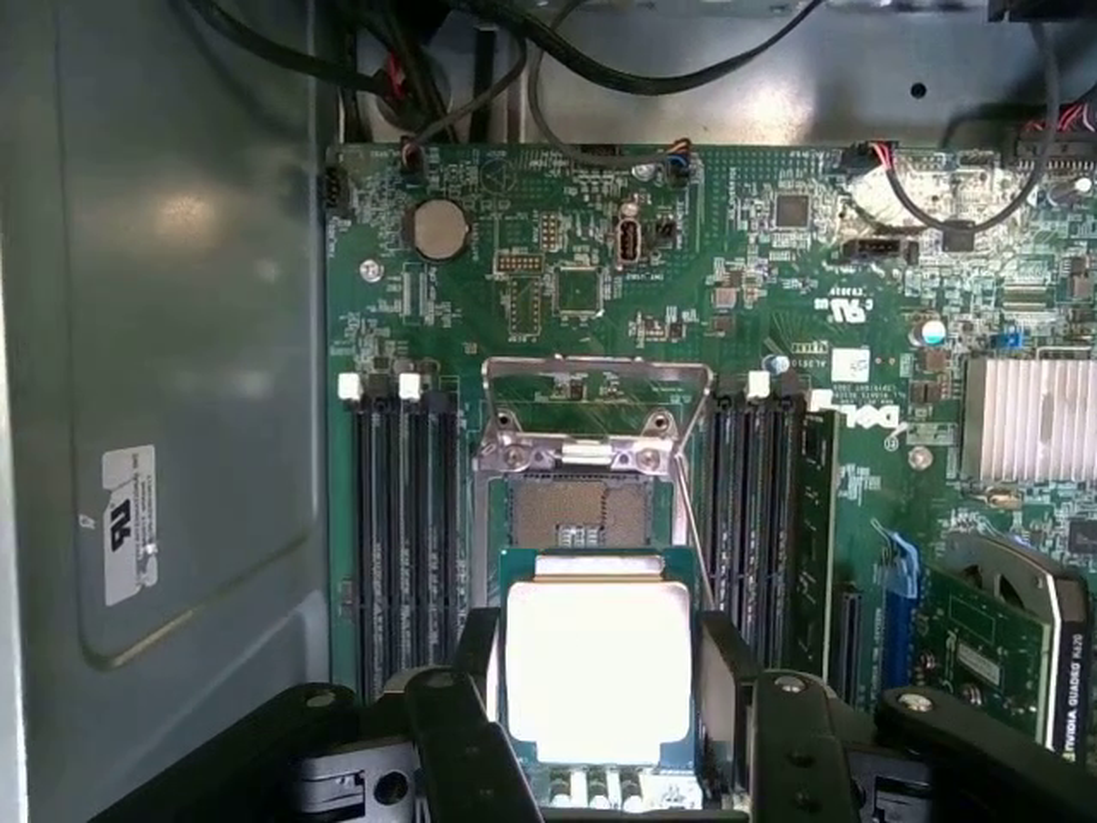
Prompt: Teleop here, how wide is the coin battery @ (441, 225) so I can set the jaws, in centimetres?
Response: 1.9 centimetres

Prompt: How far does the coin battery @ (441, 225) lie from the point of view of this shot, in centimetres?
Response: 23.3 centimetres

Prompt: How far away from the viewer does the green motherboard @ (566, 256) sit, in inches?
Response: 9.4 inches

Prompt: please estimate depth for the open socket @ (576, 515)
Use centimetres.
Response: 23.8 centimetres

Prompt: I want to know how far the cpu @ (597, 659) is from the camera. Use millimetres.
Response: 141 millimetres

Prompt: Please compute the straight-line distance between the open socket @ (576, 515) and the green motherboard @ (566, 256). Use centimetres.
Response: 9.1 centimetres

